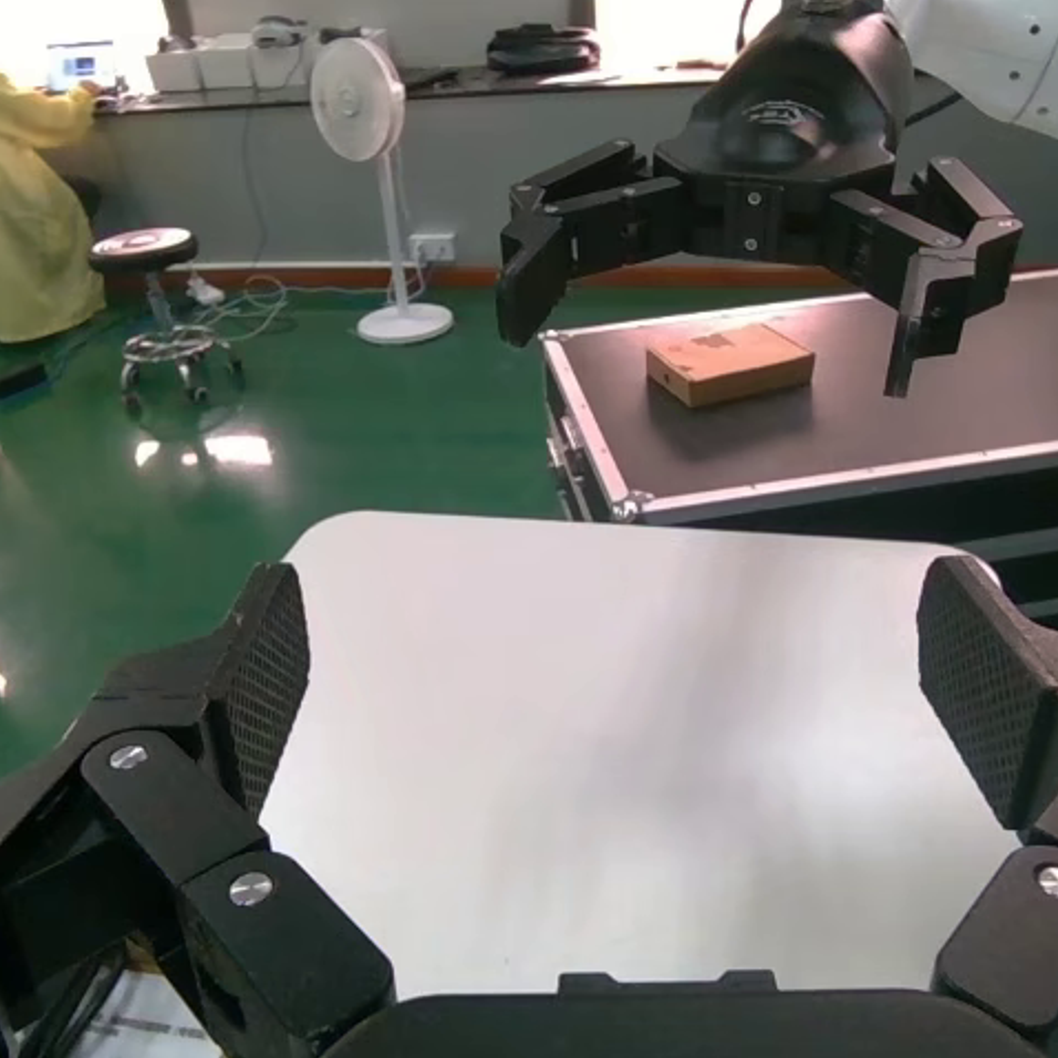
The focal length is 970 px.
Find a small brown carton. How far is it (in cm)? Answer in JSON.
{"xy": [729, 364], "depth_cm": 160.3}
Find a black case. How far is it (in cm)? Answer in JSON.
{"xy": [981, 417], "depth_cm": 150.7}
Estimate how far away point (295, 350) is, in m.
3.208
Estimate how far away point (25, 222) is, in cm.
321.4
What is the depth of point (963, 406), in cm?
153.7
